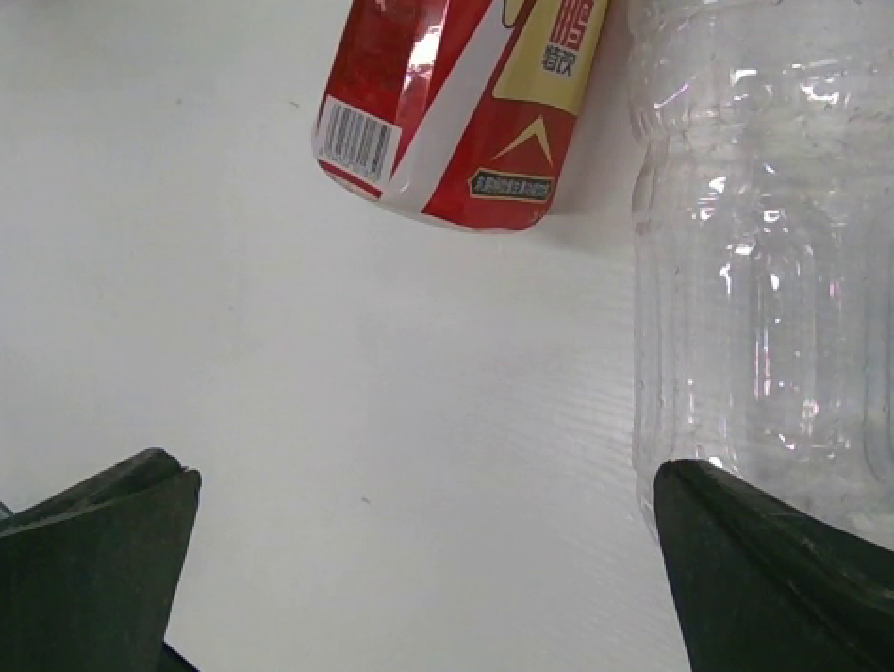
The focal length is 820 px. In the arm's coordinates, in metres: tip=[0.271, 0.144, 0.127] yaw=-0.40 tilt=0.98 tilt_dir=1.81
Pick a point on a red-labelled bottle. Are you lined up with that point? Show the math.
Red-labelled bottle: pixel (472, 65)
Spot straight below the gripper: (623, 406)
Offset right in the picture ≈ -0.038 m
Offset up in the picture ≈ 0.086 m
Picture right, in the arm's axes = (cos(yaw), sin(yaw)) = (cos(-0.40), sin(-0.40)) = (0.921, -0.389)
Picture up, in the arm's axes = (-sin(yaw), cos(yaw)) = (0.389, 0.921)
Move = offset right × picture right + offset up × picture up = -0.038 × (0.921, -0.389) + 0.086 × (0.389, 0.921) = (-0.002, 0.094) m
Goal = tip + move = (0.271, 0.144) + (-0.002, 0.094) = (0.269, 0.238) m
Distance to move = √((-0.002)² + 0.094²) = 0.094 m
Lined up (within 0.02 m)? 0.094 ≥ 0.02, so no
